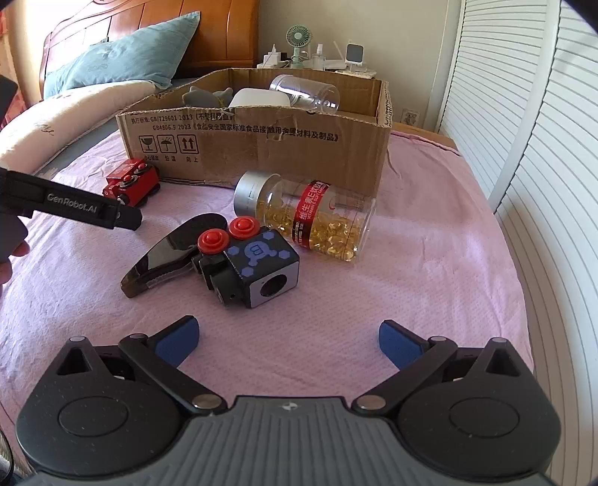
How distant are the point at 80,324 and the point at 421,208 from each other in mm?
291

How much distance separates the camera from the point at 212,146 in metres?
0.21

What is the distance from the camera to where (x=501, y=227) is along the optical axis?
1.515ft

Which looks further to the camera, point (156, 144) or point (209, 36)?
point (209, 36)

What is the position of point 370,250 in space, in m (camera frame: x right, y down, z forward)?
(0.058, -0.004, 0.195)

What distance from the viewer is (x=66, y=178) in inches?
11.10

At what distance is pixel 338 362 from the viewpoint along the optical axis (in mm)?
139

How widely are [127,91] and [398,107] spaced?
45.08 inches

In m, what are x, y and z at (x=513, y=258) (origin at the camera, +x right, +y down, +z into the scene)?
(0.427, 0.005, 0.404)

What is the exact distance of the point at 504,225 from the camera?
1.480 ft

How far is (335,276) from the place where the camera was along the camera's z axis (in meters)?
0.18

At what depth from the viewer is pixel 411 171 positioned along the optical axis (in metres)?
0.28

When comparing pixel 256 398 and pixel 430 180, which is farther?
pixel 430 180

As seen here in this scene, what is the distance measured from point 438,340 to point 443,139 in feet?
1.36

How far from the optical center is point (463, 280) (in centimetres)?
17.6

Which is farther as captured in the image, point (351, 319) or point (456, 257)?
point (456, 257)

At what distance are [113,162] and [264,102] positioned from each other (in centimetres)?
21.1

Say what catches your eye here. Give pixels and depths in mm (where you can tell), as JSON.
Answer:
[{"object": "white shutters", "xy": [542, 157]}, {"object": "capsule jar", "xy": [318, 220], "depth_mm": 166}]
